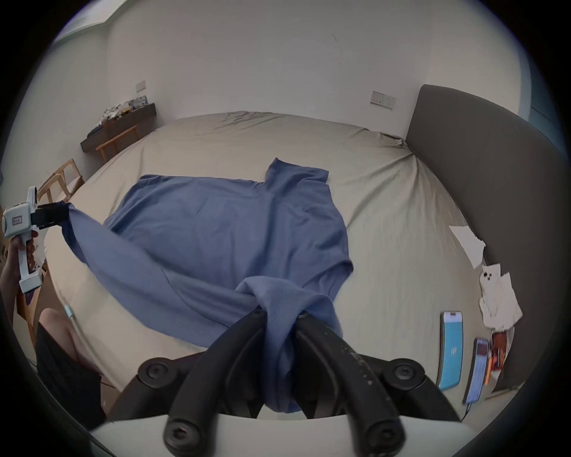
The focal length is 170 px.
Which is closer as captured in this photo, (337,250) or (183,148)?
(337,250)

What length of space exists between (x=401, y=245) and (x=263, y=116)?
110.9 centimetres

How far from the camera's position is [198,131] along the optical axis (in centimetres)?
80.4

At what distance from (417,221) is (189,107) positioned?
1754 millimetres

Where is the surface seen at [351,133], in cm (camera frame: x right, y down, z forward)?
(39.9, -57.7, 86.1)

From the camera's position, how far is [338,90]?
85.4cm

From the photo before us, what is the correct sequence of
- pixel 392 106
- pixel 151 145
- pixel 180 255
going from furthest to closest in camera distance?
pixel 392 106 > pixel 151 145 > pixel 180 255

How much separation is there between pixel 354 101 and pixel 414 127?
45.1cm

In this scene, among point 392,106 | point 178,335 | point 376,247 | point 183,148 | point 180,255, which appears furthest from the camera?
point 392,106

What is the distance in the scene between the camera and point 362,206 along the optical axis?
1.326 ft

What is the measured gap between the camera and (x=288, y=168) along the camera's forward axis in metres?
0.483

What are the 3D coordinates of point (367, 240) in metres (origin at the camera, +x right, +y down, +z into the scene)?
(0.175, 0.024, 0.334)

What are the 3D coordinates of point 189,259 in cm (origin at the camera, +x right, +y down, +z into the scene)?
(-17.2, 5.5, 26.8)

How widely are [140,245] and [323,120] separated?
121.9 cm

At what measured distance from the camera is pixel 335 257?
0.298 m

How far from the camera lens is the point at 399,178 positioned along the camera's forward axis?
53.2 cm

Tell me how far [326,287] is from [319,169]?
1.169ft

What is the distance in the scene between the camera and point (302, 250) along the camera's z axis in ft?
1.010

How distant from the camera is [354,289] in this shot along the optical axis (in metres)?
0.262

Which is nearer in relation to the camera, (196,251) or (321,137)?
(196,251)

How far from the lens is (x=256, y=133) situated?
0.732 metres

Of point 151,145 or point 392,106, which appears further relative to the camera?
point 392,106

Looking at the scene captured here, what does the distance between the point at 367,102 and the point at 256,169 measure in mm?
1026
